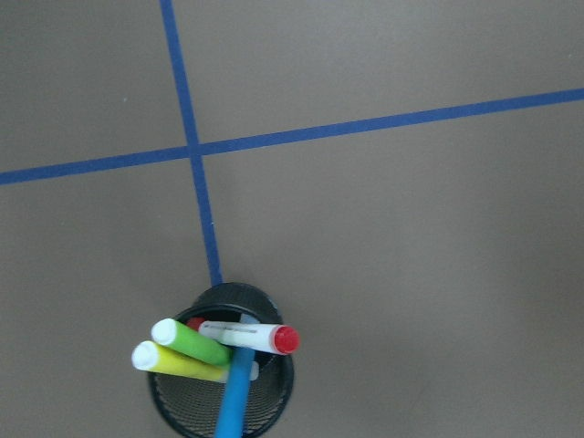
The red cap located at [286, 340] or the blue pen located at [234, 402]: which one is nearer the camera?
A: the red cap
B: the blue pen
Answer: A
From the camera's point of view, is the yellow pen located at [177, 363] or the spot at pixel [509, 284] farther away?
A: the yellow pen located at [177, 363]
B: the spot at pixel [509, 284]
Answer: B
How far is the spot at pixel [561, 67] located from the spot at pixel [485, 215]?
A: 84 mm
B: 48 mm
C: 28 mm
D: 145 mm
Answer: D
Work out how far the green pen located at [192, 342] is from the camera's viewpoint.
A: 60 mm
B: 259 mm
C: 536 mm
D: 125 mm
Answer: B
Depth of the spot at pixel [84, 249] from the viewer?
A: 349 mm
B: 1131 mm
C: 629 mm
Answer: A
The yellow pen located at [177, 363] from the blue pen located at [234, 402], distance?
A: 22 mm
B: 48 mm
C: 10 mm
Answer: B
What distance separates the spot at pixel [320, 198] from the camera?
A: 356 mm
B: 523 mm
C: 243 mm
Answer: A
